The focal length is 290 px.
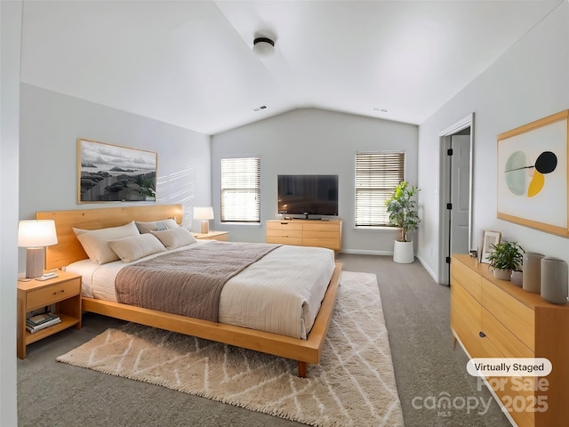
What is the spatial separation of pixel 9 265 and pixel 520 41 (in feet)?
10.4

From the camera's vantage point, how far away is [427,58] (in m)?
2.81

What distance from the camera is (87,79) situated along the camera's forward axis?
3.05m

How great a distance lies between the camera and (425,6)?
2109 mm

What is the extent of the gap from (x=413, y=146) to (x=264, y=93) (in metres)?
3.03

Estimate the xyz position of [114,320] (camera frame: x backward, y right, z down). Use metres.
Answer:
(-3.02, -1.79, 1.13)

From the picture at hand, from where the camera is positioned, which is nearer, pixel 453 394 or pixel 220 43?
pixel 453 394

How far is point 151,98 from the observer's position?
12.7 feet

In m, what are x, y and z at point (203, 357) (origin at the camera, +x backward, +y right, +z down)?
(-2.35, -0.67, 1.18)

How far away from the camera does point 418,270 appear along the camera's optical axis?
15.3ft

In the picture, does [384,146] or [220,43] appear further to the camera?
[384,146]

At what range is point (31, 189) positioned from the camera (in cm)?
289

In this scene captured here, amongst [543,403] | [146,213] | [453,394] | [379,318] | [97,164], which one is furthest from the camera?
[146,213]

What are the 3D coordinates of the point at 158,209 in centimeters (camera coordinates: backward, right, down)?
(-455, -200, -6)

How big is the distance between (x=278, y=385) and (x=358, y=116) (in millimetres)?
5114

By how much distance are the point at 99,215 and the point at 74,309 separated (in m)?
1.21

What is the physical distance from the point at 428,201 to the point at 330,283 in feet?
8.46

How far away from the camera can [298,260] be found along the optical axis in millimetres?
3129

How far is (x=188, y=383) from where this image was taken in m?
2.03

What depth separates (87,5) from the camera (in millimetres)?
2203

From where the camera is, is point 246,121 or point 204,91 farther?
point 246,121

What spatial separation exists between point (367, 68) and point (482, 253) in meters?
2.38

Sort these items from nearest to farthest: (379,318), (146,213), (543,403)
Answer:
(543,403), (379,318), (146,213)
